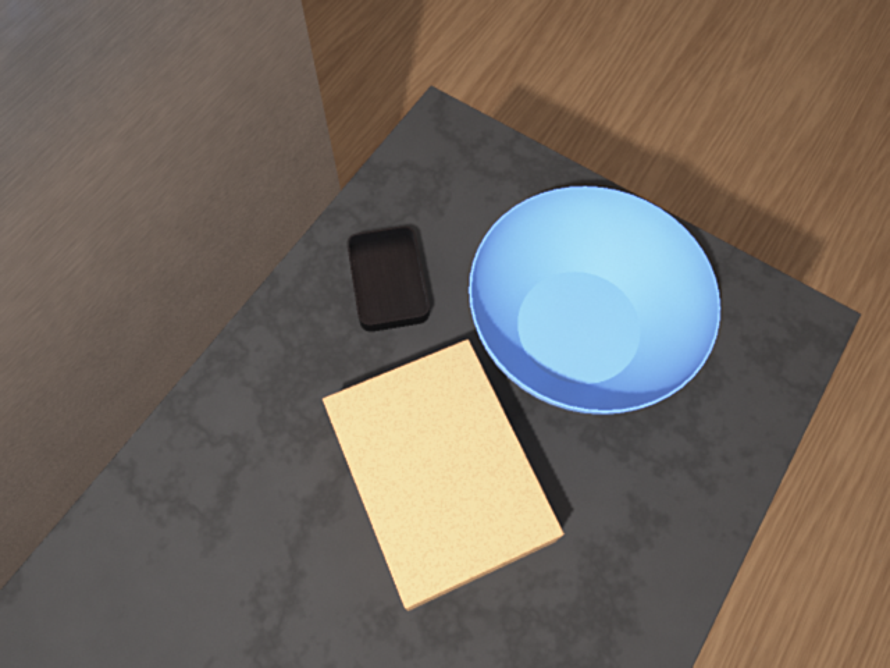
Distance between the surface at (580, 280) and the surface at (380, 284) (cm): 21.3
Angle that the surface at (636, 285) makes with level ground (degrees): 44
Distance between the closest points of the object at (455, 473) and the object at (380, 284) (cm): 5.6
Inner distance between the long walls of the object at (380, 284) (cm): 7.0
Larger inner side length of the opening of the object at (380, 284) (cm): 10.4
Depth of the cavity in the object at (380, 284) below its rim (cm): 1.7
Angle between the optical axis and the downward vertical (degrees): 23
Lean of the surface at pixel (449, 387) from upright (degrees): 90
